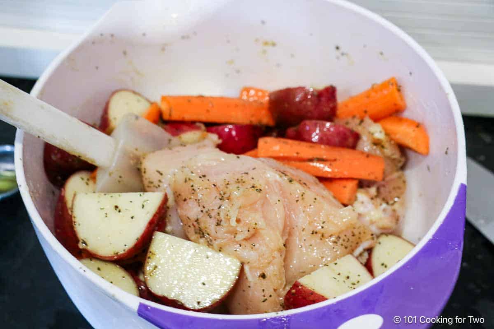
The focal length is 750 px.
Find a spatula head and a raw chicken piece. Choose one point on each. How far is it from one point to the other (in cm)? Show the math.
Spatula head: pixel (130, 154), depth ≈ 43.5 cm
Raw chicken piece: pixel (254, 218), depth ≈ 39.3 cm
Difference in the image plane ≈ 8.0 cm
Depth difference = 43.5 - 39.3 = 4.2 cm
Total distance = sqrt(difference in the image plane^2 + depth difference^2) = sqrt(8.0^2 + 4.2^2) = 9.0 cm
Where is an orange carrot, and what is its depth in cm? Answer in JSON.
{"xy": [322, 158], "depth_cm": 46.3}
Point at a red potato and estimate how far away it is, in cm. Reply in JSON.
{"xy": [188, 273], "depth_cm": 37.9}
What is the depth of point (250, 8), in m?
0.48
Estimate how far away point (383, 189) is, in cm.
47.0
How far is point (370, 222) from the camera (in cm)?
44.5
